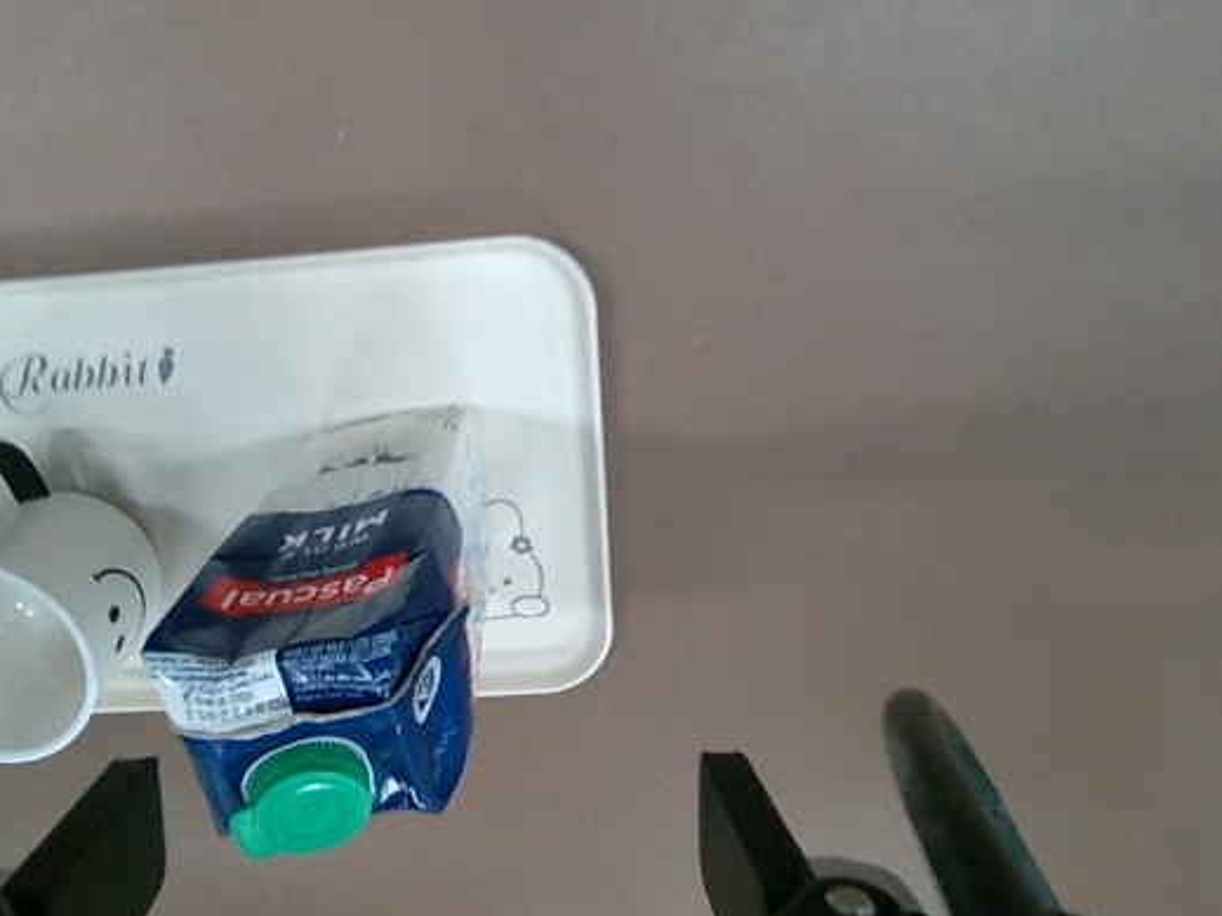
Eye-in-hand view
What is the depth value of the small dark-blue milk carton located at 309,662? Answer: 8.7 in
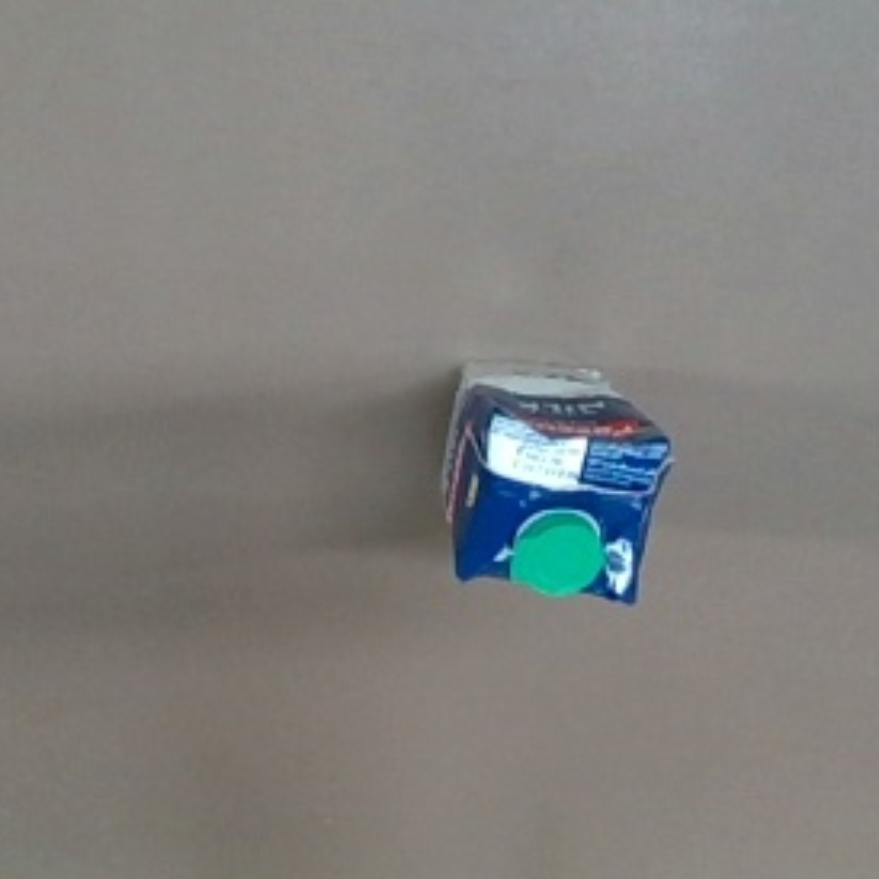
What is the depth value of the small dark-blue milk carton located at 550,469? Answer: 17.7 in
